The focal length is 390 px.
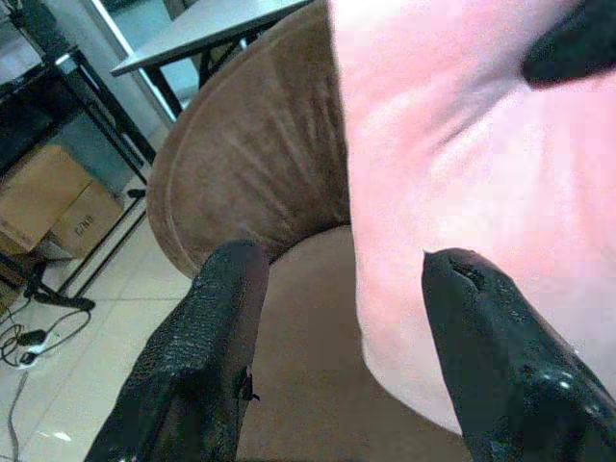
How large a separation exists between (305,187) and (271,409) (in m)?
0.374

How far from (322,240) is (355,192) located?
1.462 feet

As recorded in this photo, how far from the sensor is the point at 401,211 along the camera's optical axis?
27.4 centimetres

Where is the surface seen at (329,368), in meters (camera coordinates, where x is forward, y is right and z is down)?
(0.524, 0.024, 0.184)

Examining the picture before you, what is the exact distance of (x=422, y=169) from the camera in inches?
9.94

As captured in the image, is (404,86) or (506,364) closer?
(506,364)

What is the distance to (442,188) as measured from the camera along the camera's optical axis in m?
0.246

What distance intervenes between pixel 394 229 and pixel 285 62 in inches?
18.48

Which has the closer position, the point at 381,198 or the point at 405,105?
the point at 405,105

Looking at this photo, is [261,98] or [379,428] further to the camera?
[261,98]

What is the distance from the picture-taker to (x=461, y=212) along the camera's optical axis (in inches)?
9.53

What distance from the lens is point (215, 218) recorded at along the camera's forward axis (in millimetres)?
677

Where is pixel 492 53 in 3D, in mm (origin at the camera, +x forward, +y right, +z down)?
(195, 90, -88)

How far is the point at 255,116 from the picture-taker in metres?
0.665

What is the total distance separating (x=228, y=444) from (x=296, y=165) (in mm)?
645

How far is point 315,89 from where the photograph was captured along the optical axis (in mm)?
637

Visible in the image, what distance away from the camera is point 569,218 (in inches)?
8.16
